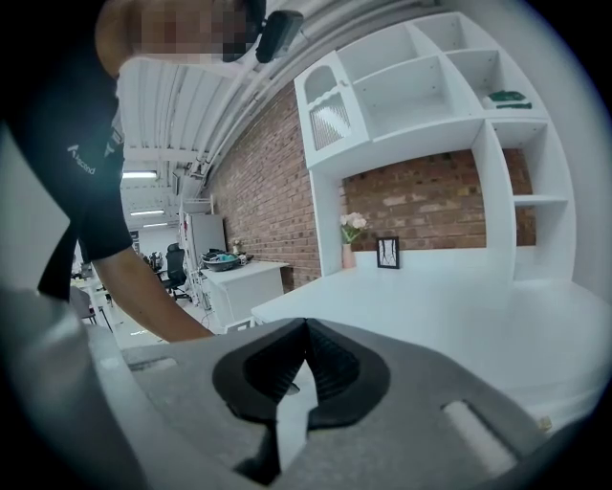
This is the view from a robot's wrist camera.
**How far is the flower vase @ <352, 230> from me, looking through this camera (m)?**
around 0.741 m

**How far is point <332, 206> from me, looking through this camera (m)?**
around 0.757 m

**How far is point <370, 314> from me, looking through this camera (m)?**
around 0.325 m

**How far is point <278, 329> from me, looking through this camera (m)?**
around 0.087 m

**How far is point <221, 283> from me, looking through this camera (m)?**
around 0.874 m

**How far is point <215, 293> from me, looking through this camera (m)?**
around 1.200 m

